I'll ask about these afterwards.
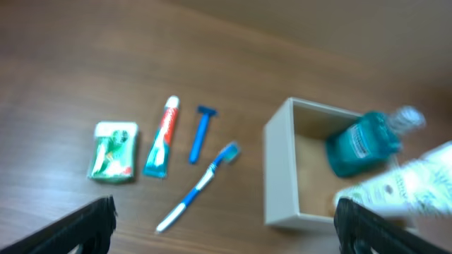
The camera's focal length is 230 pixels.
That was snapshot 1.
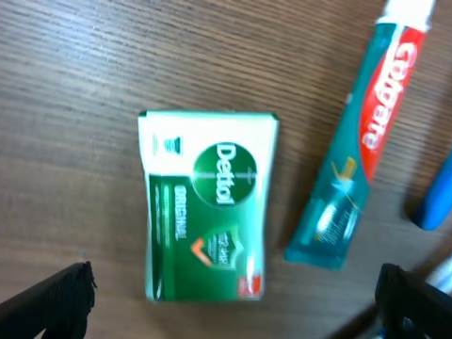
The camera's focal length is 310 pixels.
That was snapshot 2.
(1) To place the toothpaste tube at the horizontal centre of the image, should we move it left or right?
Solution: Left
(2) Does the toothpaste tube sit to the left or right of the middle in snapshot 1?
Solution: Left
